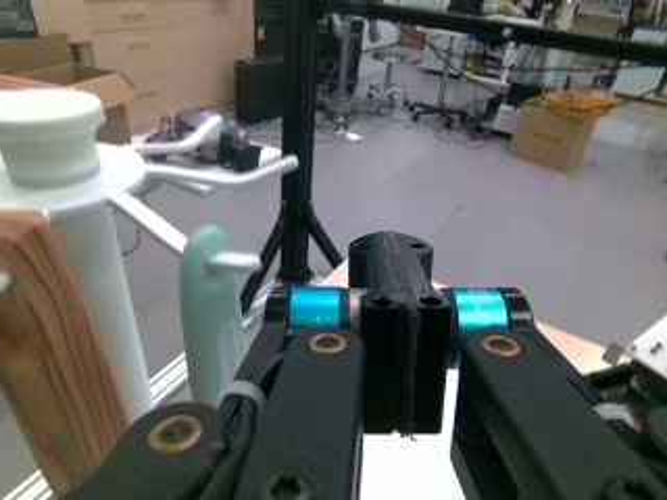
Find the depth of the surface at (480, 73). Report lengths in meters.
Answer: 3.896 meters
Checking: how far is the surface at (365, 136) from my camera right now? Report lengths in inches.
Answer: 125.0 inches
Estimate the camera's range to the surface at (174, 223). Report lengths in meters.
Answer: 2.035 meters
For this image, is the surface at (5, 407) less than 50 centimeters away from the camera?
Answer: no
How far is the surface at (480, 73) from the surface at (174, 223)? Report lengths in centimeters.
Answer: 307.9 centimeters
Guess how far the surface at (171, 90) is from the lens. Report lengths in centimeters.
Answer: 279.9 centimeters
